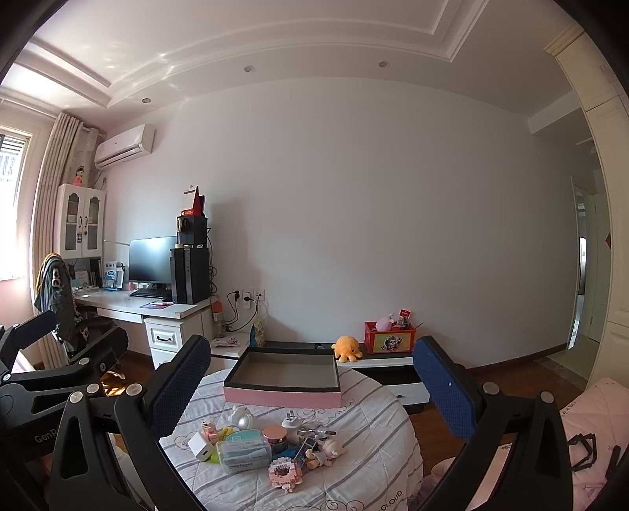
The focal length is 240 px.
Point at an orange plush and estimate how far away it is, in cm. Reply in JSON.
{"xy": [346, 348], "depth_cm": 144.1}
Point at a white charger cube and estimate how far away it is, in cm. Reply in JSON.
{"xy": [201, 445], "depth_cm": 31.2}
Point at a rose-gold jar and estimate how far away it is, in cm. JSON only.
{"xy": [275, 434], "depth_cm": 35.8}
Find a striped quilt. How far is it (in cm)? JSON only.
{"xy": [354, 471], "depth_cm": 30.1}
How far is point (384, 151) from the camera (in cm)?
165.7
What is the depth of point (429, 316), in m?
1.696
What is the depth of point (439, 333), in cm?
169.8
